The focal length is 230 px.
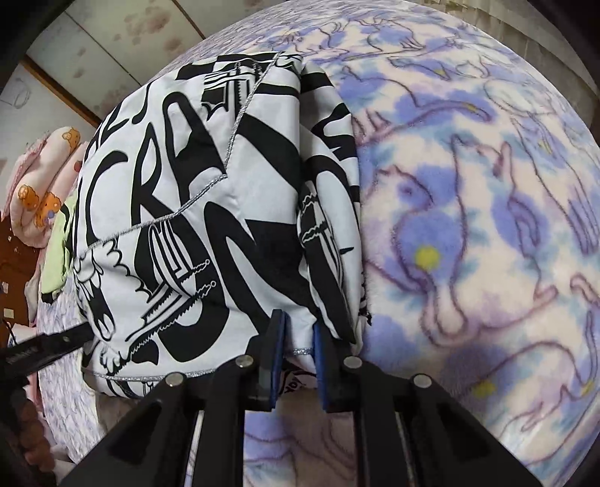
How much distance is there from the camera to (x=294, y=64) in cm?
12.0

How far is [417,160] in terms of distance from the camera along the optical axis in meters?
0.104

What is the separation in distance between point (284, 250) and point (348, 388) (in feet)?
0.217

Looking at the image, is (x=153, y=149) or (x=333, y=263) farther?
(x=153, y=149)

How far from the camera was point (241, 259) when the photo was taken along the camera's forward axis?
0.112m

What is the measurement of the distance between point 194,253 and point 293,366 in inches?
3.19

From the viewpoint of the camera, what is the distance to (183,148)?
11.8 cm

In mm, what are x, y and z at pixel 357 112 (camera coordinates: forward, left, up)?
(128, -38, 97)

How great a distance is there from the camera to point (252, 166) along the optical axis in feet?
0.353

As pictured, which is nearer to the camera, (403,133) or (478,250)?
(478,250)

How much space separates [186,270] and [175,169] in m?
0.064

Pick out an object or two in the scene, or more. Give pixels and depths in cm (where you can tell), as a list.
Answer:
- folded layers (326, 210): 11.2 cm
- beige wall (113, 56)

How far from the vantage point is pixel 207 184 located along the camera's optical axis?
113mm

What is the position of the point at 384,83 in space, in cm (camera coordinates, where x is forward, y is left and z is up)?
(12.8, -6.4, 13.2)

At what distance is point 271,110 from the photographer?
10.9 centimetres

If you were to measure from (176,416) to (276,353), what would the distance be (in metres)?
0.044

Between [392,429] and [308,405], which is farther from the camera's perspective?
[308,405]

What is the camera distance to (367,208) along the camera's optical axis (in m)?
0.117
